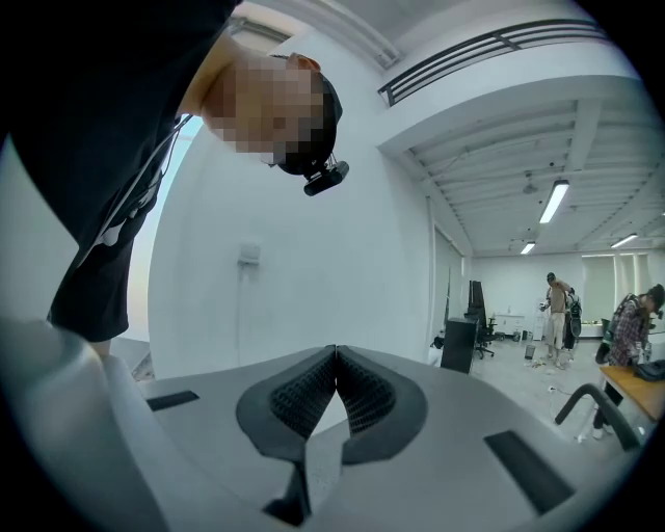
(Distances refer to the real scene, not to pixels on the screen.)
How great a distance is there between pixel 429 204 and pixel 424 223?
0.398 metres

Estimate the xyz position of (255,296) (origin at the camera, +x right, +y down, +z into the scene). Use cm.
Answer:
(-33.3, 12.0, 60.0)

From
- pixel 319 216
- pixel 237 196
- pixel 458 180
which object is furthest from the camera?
pixel 458 180

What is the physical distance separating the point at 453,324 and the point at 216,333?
2.390 metres

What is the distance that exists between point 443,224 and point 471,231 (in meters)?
1.435

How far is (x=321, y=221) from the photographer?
0.808m

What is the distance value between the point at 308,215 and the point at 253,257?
0.336 meters

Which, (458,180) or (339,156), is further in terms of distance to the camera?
(458,180)

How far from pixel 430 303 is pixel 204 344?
2.110 meters

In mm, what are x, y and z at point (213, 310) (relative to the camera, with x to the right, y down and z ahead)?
(-466, 163, 499)

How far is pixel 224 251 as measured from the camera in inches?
20.99

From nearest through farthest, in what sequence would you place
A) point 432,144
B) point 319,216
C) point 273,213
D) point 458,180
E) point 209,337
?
point 209,337 → point 273,213 → point 319,216 → point 432,144 → point 458,180

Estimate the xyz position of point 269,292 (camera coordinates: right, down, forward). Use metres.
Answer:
(-0.284, 0.107, 0.638)

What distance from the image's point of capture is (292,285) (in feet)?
2.307

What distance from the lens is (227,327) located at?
524 millimetres

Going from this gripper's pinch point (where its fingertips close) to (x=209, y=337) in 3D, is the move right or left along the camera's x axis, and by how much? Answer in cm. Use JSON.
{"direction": "left", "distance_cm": 48.0}

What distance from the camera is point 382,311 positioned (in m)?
1.117

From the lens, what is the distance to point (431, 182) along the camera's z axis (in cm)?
173.2

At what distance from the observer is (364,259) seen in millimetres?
997

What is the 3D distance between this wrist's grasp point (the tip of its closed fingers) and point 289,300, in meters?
0.626

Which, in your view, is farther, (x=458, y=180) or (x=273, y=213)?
(x=458, y=180)

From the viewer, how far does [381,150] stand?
1.186m

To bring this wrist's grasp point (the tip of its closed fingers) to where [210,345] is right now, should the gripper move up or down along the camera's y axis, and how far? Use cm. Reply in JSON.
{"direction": "down", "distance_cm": 25.1}

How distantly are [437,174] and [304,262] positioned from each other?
6.623 feet

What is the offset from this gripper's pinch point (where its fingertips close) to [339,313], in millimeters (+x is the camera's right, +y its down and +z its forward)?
(26, 205, 757)

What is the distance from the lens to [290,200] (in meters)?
0.702
